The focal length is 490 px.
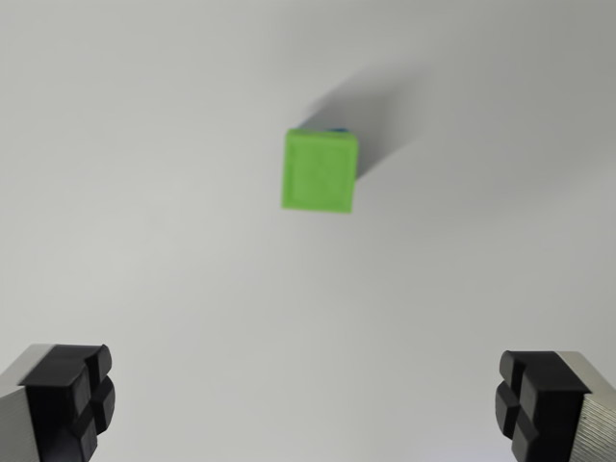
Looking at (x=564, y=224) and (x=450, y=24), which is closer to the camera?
(x=450, y=24)

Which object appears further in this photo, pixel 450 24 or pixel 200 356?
pixel 200 356

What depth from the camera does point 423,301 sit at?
0.500 meters

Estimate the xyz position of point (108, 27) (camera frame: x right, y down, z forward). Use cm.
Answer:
(-18.0, -17.8, 42.6)

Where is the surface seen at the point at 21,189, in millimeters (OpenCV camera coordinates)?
(-280, -41, 467)

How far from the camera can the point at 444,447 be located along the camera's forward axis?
0.551 metres

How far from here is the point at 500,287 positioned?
495mm

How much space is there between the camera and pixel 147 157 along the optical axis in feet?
1.503

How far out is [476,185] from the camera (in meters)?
0.465

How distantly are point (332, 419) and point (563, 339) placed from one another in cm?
26.0

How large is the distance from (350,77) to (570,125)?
0.206 metres

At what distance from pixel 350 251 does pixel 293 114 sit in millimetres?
144

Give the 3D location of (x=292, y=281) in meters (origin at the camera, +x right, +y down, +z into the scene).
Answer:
(-0.024, 0.050, 0.494)

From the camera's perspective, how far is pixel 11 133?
45.2 centimetres

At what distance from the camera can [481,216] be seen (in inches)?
18.64

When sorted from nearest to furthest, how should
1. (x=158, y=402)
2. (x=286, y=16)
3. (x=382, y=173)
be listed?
(x=286, y=16), (x=382, y=173), (x=158, y=402)

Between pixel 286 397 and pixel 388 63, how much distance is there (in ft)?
1.178

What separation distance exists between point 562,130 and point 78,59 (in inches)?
17.33

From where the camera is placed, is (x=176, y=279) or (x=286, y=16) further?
(x=176, y=279)

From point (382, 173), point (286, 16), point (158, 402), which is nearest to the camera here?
point (286, 16)

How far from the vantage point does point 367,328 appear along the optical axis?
50.9cm

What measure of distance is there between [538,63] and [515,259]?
0.184 metres

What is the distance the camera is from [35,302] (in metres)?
0.501
